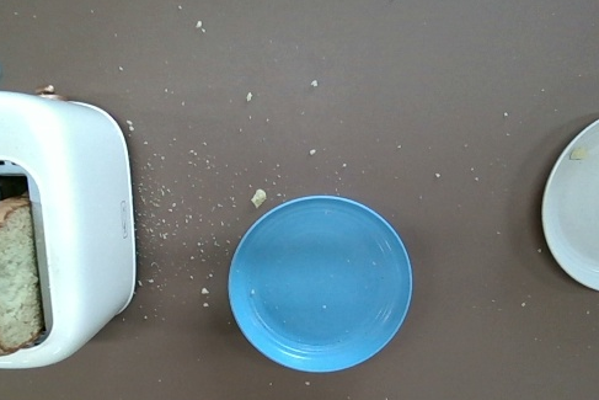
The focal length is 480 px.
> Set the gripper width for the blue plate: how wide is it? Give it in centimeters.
about 19.7 centimetres
